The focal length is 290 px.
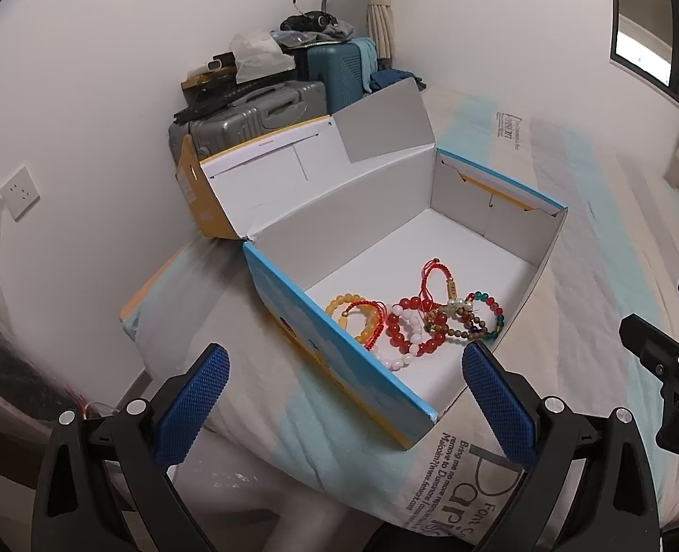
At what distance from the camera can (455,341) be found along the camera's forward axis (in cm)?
30.6

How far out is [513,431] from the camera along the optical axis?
0.064 metres

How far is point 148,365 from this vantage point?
34.1 centimetres

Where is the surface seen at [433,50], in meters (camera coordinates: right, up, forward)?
(0.390, 0.946, 0.899)

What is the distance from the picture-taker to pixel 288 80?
0.778 metres

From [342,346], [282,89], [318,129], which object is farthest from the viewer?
[282,89]

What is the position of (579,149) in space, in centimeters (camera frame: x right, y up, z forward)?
(89.1, 46.2, 72.2)

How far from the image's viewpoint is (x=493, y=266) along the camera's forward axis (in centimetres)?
38.5

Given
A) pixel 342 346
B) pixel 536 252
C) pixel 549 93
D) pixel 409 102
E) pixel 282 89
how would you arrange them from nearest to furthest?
pixel 342 346 < pixel 536 252 < pixel 409 102 < pixel 282 89 < pixel 549 93

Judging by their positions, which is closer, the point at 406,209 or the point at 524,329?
the point at 524,329

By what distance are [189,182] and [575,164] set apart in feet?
3.479

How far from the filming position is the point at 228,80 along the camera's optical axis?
1.943 feet

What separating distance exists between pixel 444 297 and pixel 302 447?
0.244 metres

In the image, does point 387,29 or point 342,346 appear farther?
point 387,29

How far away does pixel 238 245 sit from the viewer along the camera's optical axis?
0.407 meters

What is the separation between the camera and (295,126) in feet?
1.668

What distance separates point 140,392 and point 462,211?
3.853 ft

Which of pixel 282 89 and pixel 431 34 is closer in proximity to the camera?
pixel 282 89

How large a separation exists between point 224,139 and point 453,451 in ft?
2.215

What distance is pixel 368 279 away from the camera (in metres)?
0.381

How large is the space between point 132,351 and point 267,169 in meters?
0.784

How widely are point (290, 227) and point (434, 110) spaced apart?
0.890 m

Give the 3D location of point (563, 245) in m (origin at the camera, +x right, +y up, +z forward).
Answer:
(0.419, 0.055, 0.422)
